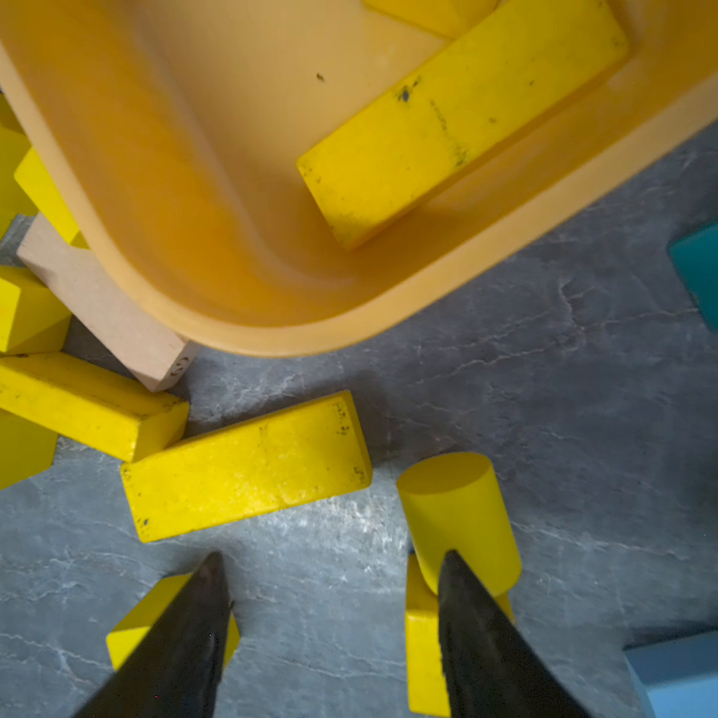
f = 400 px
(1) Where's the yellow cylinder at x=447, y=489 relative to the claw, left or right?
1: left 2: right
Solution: 2
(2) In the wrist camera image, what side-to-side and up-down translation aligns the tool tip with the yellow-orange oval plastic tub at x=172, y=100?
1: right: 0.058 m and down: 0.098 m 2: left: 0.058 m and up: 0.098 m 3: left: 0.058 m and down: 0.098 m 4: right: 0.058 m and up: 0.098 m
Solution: 2
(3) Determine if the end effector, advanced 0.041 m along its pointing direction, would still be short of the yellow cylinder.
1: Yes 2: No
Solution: 2
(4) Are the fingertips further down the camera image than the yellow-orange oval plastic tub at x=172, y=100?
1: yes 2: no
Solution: 1
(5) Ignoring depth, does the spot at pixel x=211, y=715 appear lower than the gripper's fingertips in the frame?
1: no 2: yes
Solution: 2
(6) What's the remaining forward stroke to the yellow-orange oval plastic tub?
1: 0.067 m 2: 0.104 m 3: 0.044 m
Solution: 2
